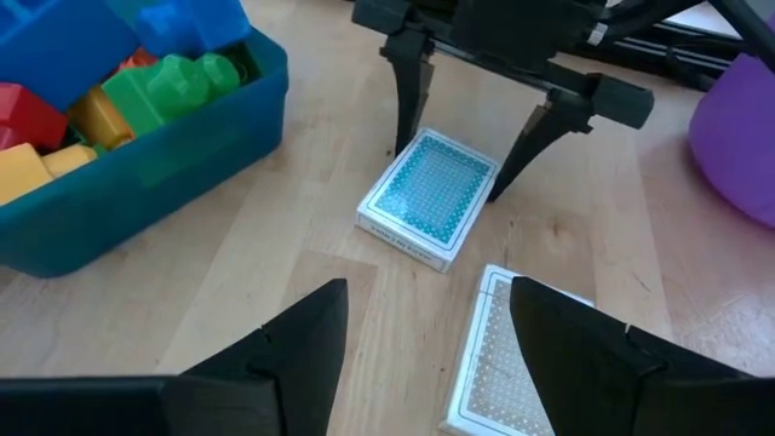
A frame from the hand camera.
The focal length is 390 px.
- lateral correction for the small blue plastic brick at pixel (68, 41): Left
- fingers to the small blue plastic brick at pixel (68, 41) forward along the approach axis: 0.111 meters
